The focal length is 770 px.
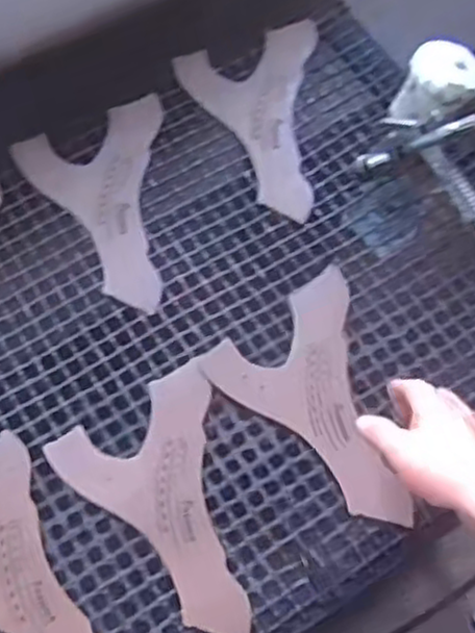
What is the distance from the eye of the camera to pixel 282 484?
0.661 meters

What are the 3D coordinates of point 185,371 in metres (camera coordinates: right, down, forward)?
(-0.047, 0.050, 0.695)

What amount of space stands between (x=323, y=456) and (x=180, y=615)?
0.183m

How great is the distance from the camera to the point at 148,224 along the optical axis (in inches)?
29.93

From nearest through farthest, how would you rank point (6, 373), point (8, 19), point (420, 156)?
point (6, 373) → point (420, 156) → point (8, 19)

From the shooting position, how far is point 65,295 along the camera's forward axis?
722 millimetres

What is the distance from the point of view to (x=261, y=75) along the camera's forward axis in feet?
2.757

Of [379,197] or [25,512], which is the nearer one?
[25,512]

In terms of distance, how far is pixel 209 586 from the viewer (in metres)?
0.612

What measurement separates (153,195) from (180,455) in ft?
0.888

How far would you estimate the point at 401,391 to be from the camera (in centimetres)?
60.6

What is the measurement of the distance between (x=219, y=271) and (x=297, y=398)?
0.489 feet

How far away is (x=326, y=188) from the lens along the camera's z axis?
0.788 metres

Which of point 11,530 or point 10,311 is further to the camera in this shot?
point 10,311

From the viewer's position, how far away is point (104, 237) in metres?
0.751

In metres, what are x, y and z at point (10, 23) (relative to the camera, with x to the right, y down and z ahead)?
(-0.243, -0.313, 0.836)

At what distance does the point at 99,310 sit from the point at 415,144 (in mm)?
332

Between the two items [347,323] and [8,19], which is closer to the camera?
[347,323]

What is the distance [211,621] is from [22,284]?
0.354 metres

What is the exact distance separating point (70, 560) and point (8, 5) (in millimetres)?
578

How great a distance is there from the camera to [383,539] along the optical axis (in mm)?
640

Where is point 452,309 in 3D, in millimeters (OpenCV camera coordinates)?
(202, -5, 738)

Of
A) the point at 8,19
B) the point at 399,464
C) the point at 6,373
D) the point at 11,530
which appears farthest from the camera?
the point at 8,19
